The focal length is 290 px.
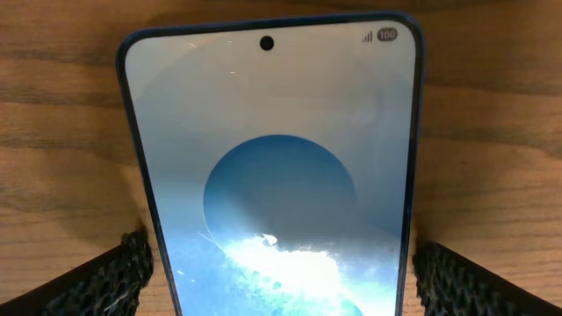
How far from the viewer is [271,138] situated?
0.076m

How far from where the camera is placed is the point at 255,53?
0.227 ft

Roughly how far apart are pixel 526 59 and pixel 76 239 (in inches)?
5.61

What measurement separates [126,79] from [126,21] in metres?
0.015

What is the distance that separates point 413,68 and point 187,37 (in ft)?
0.183

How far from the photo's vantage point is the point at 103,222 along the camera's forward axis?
0.294 feet

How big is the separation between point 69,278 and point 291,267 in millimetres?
58

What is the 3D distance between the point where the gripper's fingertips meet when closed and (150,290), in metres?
0.047

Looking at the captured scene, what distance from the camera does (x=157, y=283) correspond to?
9.8 centimetres

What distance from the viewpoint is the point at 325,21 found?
0.068 metres

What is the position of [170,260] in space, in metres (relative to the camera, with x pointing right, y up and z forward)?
(-0.035, -0.032, 0.088)

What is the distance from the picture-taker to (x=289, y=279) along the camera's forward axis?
0.090 m

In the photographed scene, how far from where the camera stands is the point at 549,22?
72 millimetres

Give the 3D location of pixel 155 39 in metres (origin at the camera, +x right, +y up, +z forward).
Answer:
(-0.031, 0.029, 0.068)

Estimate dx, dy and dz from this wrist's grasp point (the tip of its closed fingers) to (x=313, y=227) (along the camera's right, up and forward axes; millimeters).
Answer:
(10, 13, -11)

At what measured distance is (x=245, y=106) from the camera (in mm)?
73

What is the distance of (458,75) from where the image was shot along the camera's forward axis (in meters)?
0.076

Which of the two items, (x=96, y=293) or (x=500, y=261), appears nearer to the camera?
(x=96, y=293)

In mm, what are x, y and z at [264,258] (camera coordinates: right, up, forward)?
(-6, -31, 88)

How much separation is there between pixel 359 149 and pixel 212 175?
0.041 meters

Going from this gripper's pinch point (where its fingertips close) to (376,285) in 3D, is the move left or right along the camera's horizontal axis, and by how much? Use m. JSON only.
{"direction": "right", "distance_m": 0.031}
